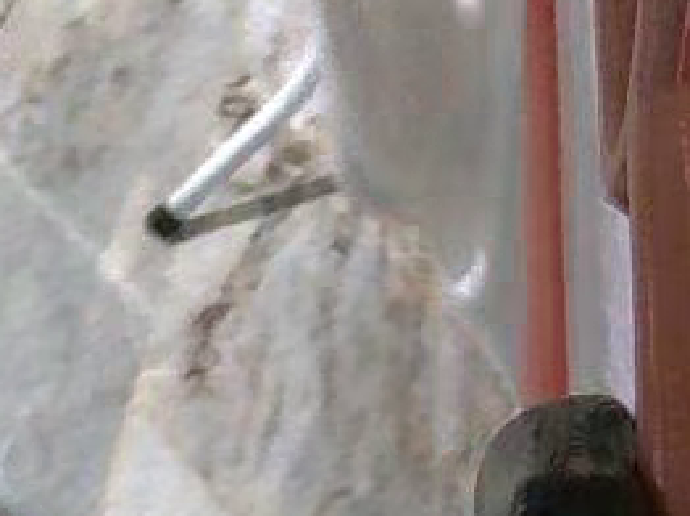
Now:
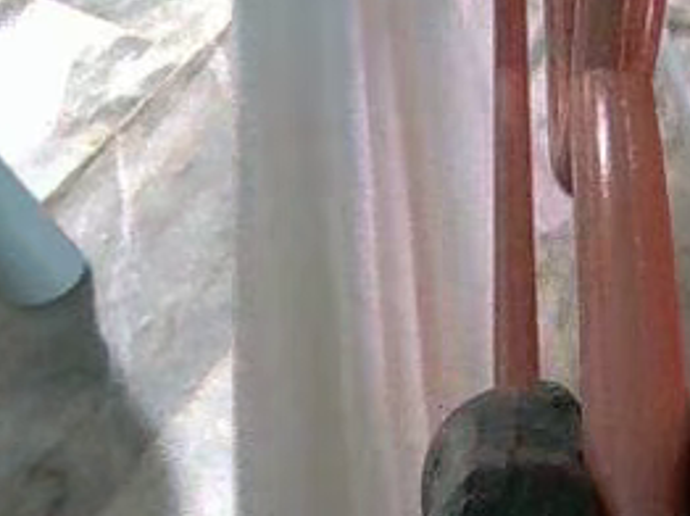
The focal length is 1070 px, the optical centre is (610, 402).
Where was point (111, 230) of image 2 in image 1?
out of view
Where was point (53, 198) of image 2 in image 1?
out of view
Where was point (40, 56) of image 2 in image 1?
out of view
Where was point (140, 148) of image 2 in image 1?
out of view
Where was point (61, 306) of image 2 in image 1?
out of view
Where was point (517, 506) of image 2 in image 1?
on the gripper
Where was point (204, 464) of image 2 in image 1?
out of view
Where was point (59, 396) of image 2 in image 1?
out of view
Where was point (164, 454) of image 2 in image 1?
out of view
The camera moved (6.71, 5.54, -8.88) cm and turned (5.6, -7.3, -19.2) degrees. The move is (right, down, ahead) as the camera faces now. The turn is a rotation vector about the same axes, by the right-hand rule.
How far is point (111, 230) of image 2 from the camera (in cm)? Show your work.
Same point in image 1: out of view, so can't triangulate
Depth ≈ 113.6 cm
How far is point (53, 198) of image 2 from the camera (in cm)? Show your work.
Same point in image 1: out of view, so can't triangulate
Depth ≈ 116.4 cm
